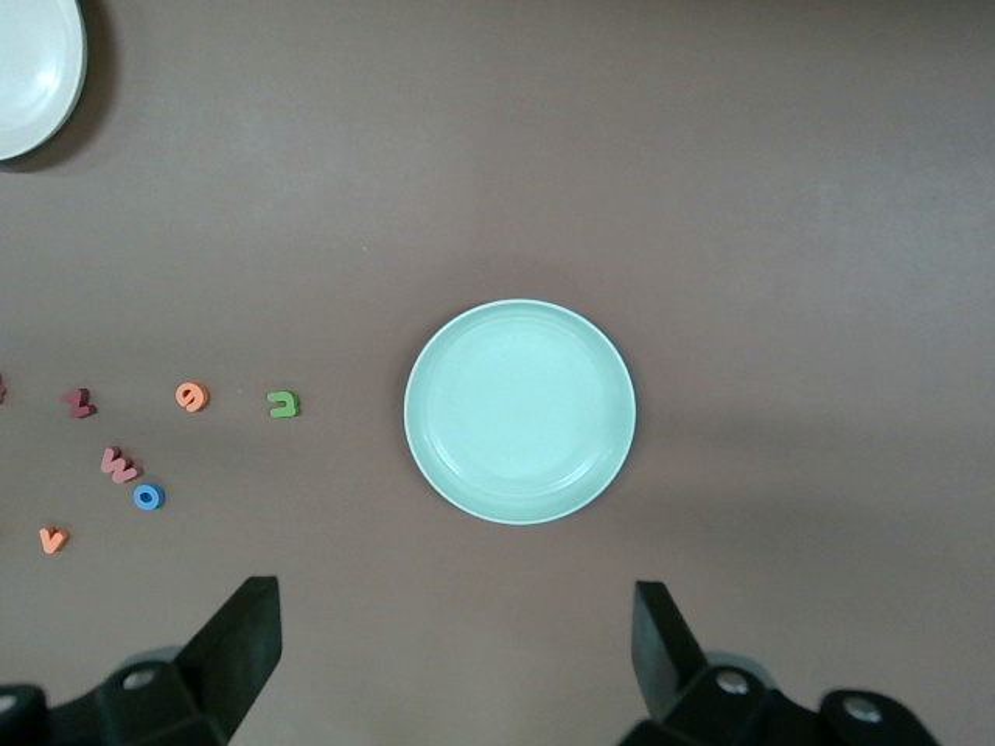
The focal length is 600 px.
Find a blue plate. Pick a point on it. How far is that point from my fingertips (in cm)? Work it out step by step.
Where the fingertips would meet: at (461, 594), depth ≈ 16.4 cm
Blue plate: at (520, 400), depth ≈ 53.2 cm
Ahead = object depth − fingertip depth = 53.2 − 16.4 = 36.8 cm
Right of the fingertips ≈ 2.7 cm
Down from the fingertips ≈ -3.8 cm
Total distance = √(ahead² + right² + down²) = √(36.8² + 2.7² + (-3.8)²) = 37.1 cm
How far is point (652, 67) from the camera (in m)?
0.482
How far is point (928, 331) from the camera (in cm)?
51.0
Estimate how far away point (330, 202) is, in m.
0.514
